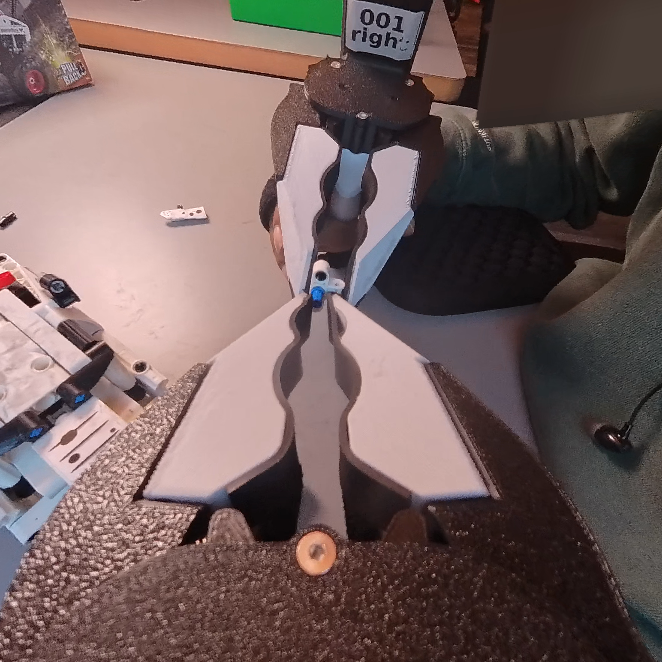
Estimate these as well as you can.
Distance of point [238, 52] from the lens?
Approximately 0.534 m.
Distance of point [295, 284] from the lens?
Approximately 0.156 m.
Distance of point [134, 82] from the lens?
Approximately 0.492 m.
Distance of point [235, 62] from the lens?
Approximately 0.544 m.
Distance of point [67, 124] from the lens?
Approximately 0.403 m.
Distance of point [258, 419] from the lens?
Approximately 0.079 m.
